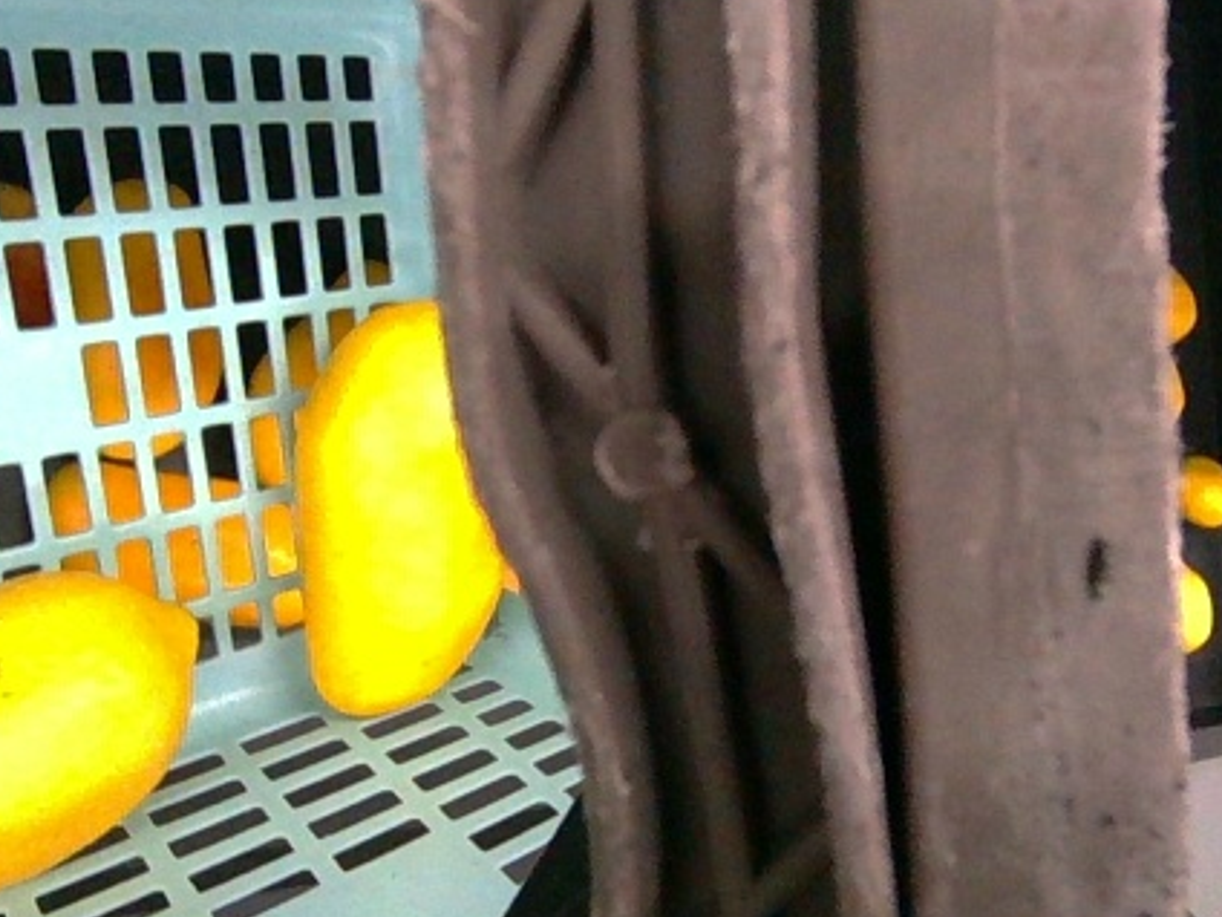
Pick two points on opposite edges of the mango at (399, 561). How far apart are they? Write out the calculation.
Real size: about 10.4 cm
Edge pixels: (353, 330), (426, 695)
Size in pixels = sqrt((426 - 353)^2 + (695 - 330)^2) = 372 px
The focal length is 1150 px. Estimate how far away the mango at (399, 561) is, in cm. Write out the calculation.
Depth = focal length * real size / size in pixels = 1150 * 10.4 / 372 = 32.2 cm
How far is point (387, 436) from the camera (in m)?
0.304
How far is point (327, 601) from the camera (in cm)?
31.3
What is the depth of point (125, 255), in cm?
30.4
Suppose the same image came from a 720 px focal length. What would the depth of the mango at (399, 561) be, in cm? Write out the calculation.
Depth = focal length * real size / size in pixels = 720 * 10.4 / 372 = 20.1 cm
